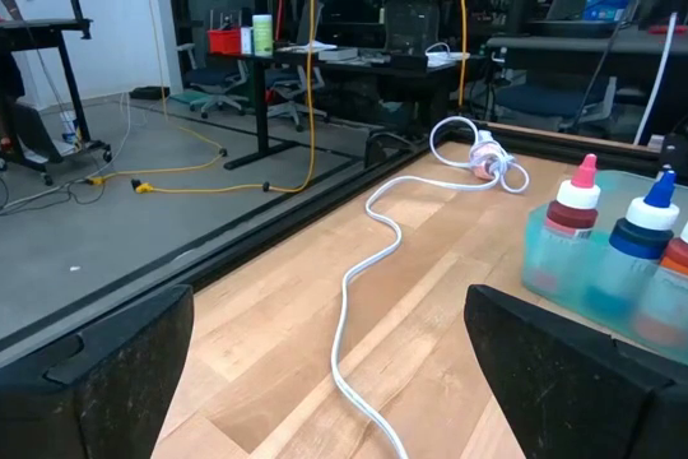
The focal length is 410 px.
fingertips to the white cap located at (579, 198) - 12 inches.
